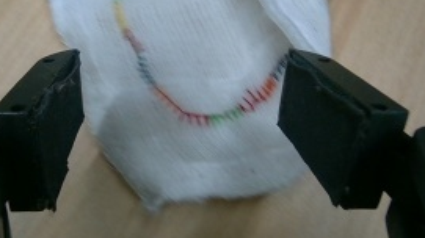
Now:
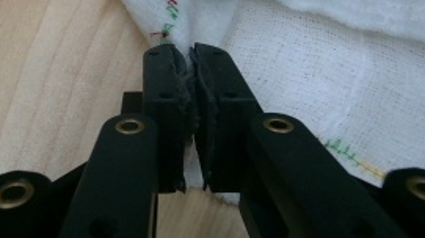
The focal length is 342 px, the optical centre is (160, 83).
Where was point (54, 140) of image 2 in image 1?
out of view
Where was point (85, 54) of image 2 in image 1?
out of view
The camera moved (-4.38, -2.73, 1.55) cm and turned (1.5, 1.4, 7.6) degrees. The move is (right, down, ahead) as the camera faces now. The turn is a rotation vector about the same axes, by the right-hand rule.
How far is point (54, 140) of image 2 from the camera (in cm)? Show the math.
Match in image 1: out of view, so can't triangulate
Estimated depth ≈ 11.8 cm
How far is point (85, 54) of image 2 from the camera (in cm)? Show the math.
Match in image 1: out of view, so can't triangulate
Estimated depth ≈ 13.0 cm
